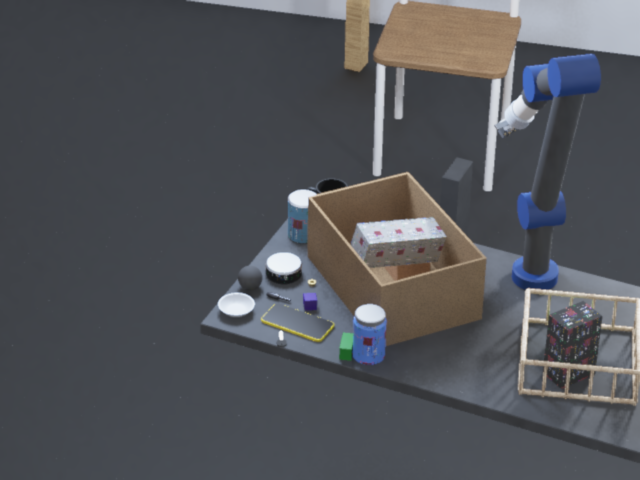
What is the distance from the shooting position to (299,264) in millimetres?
4304

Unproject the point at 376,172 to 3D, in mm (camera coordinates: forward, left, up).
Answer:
(6288, -191, 229)

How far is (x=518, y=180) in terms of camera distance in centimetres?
628.5

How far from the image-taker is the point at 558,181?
13.463 feet

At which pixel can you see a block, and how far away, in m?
(346, 347), 4.058 m

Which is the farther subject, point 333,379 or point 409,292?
point 333,379

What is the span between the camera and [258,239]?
5.980 metres

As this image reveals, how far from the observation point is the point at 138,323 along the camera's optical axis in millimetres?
5611

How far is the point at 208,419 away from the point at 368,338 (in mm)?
1345

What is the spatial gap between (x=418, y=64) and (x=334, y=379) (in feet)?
3.863

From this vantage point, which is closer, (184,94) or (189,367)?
(189,367)

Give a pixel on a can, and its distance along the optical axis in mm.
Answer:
(283,268), 4290 mm

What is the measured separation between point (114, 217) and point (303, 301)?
1961 mm

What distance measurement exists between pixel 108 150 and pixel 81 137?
0.131 m

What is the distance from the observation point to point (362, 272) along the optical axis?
409.3cm

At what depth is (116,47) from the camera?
6993 mm

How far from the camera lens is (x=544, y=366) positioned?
3936 mm

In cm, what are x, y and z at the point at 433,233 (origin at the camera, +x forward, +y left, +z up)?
(421.9, -25.8, 1.5)
